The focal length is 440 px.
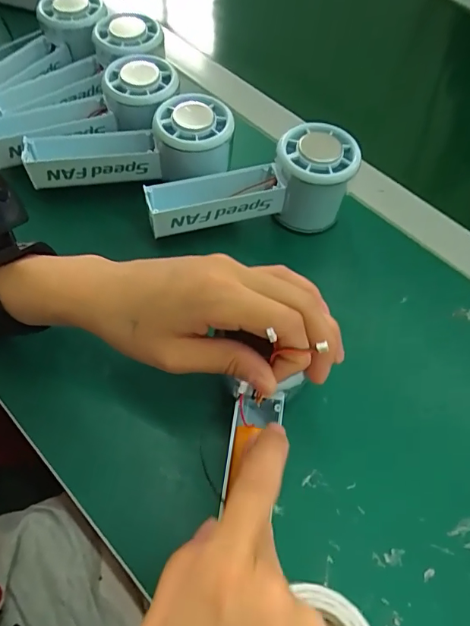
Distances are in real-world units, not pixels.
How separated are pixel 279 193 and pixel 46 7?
0.261m

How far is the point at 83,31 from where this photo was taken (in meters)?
0.368

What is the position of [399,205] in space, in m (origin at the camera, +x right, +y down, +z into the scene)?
(0.133, -0.087, 0.360)

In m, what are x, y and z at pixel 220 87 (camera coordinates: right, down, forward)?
(-0.015, -0.230, 0.456)

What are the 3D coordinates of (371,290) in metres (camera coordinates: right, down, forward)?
(0.100, -0.016, 0.327)

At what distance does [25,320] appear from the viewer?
24.3 cm

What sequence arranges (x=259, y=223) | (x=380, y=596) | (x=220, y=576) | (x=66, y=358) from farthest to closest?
(x=259, y=223), (x=66, y=358), (x=380, y=596), (x=220, y=576)

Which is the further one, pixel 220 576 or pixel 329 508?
pixel 329 508

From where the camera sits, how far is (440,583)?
232mm

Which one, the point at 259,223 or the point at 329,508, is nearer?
the point at 329,508

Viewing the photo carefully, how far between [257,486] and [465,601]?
14.7 centimetres

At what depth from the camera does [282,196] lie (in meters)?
0.320

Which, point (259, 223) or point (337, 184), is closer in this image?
point (337, 184)

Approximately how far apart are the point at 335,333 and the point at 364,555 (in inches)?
4.86

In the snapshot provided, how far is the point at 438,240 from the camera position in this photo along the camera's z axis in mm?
358

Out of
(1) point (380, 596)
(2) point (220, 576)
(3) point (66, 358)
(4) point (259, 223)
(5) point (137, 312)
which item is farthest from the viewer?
(4) point (259, 223)

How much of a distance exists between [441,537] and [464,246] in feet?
0.716

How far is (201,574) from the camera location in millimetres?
158

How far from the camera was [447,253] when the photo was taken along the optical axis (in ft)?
1.179

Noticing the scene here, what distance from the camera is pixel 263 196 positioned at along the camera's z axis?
315 millimetres

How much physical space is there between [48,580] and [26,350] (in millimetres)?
192

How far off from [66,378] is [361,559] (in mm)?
208

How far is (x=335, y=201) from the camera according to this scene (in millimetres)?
316
